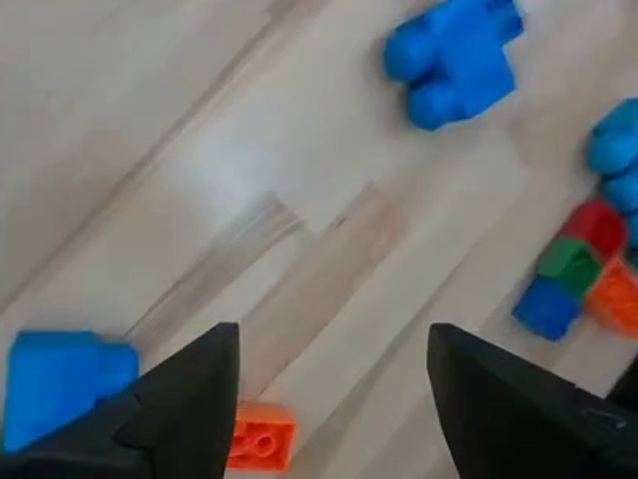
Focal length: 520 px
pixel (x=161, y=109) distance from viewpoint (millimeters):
260
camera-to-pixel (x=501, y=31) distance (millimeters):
309
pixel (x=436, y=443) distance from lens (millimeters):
358
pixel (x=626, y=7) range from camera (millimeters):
372
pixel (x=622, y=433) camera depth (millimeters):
63
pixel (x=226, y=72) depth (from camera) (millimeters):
271
